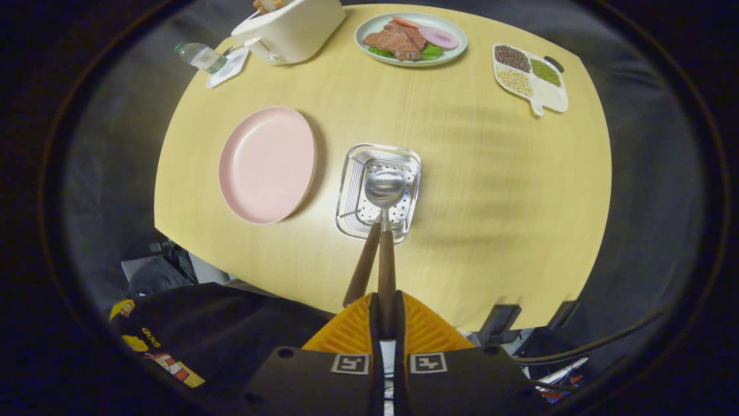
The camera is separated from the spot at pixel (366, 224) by 30.2 cm.
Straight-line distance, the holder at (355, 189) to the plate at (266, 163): 18.1 cm.
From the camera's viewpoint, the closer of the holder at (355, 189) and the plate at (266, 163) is the holder.
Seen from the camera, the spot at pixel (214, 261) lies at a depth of 38.1 cm.
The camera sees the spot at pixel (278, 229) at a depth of 34.8 cm.
